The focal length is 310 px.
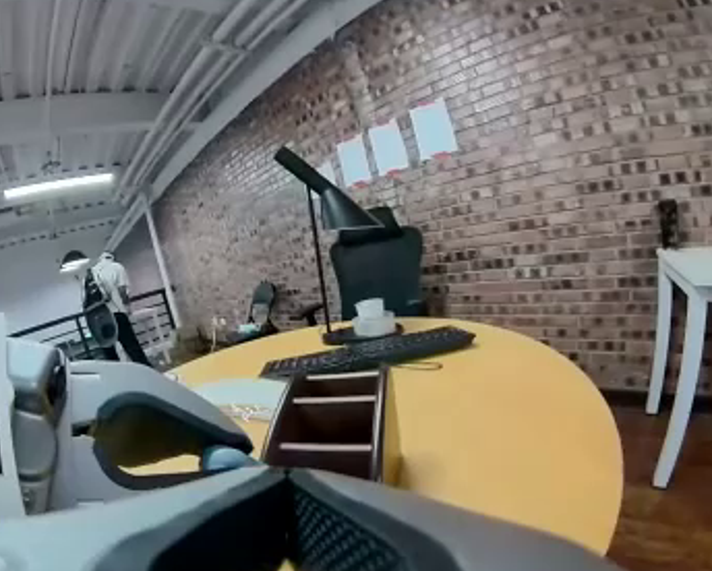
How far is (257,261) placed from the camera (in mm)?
2921

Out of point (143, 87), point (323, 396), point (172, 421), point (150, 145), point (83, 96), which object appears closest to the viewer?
point (172, 421)

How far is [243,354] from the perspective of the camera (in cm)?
83.9

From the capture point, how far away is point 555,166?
138.5cm

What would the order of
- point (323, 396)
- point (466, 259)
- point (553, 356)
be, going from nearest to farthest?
point (323, 396) < point (553, 356) < point (466, 259)

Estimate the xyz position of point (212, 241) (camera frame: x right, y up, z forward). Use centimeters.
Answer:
(-164.2, 54.4, 334.5)

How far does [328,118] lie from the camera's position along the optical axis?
6.800 feet

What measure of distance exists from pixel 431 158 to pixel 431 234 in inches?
17.10

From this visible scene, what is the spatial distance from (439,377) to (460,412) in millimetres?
119

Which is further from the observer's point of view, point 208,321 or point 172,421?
point 208,321

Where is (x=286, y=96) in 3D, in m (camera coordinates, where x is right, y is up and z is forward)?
(-0.486, 1.493, 2.226)

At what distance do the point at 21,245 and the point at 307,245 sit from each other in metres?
4.57

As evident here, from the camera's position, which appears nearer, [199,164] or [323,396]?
[323,396]

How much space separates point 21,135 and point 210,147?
1836 mm

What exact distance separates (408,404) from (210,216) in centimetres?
341.1

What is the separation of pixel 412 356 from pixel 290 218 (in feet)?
6.95

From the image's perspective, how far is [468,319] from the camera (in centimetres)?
183.0

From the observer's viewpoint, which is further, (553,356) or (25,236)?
(25,236)

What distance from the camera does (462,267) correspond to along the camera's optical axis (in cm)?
179.6

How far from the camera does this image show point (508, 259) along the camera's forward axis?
163.1 centimetres

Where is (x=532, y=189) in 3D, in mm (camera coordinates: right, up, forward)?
(876, 474, 1477)

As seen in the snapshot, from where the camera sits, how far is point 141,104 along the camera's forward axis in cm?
242.0

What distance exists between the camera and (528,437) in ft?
1.08
